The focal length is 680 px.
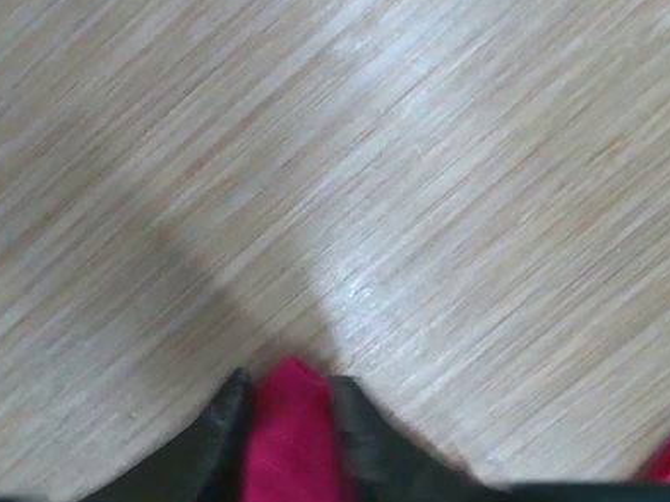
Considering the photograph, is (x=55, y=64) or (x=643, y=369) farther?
(x=643, y=369)

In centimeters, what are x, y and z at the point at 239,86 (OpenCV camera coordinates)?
(-1.9, -3.2, 13.3)

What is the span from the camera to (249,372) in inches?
5.88

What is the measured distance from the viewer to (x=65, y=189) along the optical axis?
131 millimetres

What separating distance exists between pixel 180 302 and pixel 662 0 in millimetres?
118

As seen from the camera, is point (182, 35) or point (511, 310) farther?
point (511, 310)

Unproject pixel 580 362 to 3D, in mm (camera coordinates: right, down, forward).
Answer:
(60, 27, 165)

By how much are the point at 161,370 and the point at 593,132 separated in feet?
0.352

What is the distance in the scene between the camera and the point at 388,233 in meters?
0.147

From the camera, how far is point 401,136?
141mm

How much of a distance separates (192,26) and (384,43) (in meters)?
0.037

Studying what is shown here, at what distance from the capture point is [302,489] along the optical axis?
15.1 centimetres

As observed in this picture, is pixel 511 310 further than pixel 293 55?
Yes

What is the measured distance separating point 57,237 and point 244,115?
4.5 centimetres

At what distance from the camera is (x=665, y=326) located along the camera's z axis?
16.7cm

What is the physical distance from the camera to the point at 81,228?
13.4 cm

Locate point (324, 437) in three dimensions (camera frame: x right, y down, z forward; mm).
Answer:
(-2, 42, 150)

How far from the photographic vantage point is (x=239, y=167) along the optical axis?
137 millimetres

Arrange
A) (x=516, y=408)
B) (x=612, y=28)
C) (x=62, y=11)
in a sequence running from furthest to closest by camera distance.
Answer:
1. (x=516, y=408)
2. (x=612, y=28)
3. (x=62, y=11)

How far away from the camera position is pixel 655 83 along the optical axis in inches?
5.84

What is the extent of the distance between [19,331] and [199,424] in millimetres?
56

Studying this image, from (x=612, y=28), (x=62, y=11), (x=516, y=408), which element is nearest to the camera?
(x=62, y=11)

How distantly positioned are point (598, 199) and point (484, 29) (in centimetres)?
4.6
